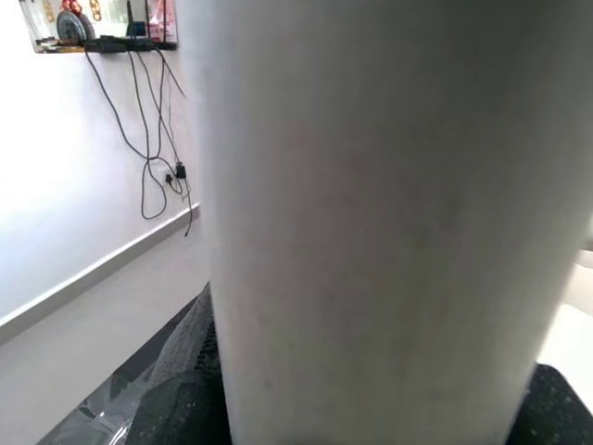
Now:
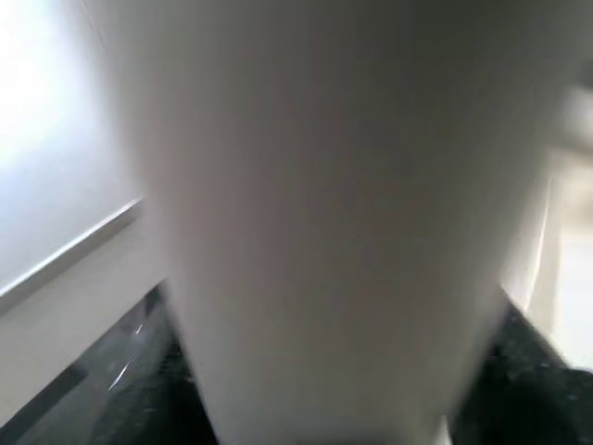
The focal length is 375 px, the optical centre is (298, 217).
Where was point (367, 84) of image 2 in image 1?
out of view
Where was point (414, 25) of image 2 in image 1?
out of view
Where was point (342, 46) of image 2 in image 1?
out of view
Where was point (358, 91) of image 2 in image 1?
out of view
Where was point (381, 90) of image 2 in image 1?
out of view
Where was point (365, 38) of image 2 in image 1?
out of view
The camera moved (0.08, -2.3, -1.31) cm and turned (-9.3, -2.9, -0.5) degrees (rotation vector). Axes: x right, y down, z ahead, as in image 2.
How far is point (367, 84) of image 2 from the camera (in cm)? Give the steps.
Match in image 1: out of view, so can't triangulate
Estimated depth ≈ 6.1 cm
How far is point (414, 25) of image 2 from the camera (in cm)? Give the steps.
Match in image 1: out of view, so can't triangulate
Estimated depth ≈ 5.9 cm
